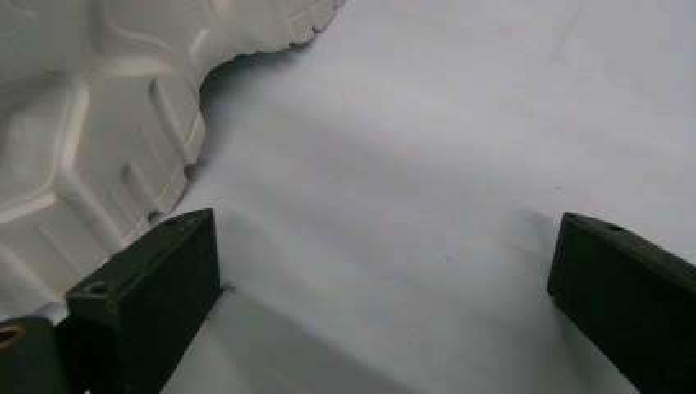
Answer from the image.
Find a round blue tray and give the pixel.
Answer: Round blue tray not visible.
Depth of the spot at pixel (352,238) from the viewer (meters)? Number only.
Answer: 0.119
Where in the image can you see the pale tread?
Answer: (99,123)
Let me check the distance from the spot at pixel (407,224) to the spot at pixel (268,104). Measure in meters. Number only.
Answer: 0.072
